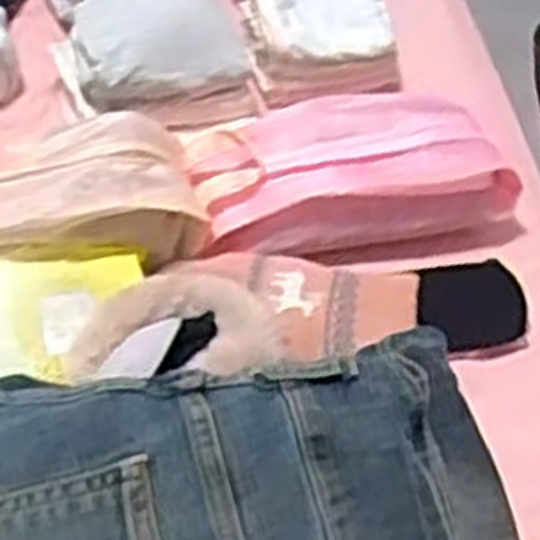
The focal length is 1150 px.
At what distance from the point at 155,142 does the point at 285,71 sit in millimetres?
150

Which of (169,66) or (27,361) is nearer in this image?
(27,361)

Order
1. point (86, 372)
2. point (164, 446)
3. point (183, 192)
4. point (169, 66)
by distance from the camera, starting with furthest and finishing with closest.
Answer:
point (169, 66) → point (183, 192) → point (86, 372) → point (164, 446)

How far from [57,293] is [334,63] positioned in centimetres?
30.0

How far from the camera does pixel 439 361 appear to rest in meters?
0.666

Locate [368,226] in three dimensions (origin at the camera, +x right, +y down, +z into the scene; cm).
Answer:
(7.4, -3.3, 86.2)

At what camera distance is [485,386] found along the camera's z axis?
2.736ft

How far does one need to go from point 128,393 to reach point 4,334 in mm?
200

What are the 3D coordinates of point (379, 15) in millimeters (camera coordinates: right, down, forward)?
(93, -217, 971)

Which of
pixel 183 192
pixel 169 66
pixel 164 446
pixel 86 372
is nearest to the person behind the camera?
pixel 164 446

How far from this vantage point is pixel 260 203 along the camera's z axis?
84.7cm

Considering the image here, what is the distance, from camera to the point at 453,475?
0.636 meters

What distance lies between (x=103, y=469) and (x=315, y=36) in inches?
19.12

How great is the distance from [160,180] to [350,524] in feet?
1.081

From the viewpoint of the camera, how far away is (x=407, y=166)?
2.813 feet

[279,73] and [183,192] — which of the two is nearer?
[183,192]

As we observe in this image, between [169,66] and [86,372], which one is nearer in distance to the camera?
[86,372]

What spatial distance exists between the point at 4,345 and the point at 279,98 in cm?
32.6

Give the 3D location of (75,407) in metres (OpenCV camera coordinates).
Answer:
(-0.094, 0.066, 0.561)

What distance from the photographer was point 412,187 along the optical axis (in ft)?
2.810

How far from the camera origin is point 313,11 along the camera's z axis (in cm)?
93.9

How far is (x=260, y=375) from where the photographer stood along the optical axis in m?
0.591

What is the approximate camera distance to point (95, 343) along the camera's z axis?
740 millimetres
